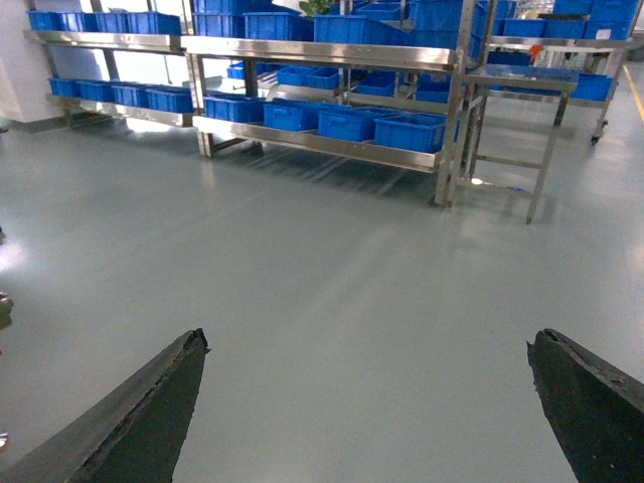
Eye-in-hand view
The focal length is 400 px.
The point at <163, 403> — depth in mm? Answer: Roughly 78 mm.
The point at <302, 133> and the point at <329, 57>: distance in mm? Answer: Roughly 506 mm.
Could you estimate how far the point at <302, 133> is from the camera in mm? Answer: Roughly 2631 mm.
How far is the point at <329, 57> from me, looking through this camera in mm? Answer: Roughly 2294 mm.
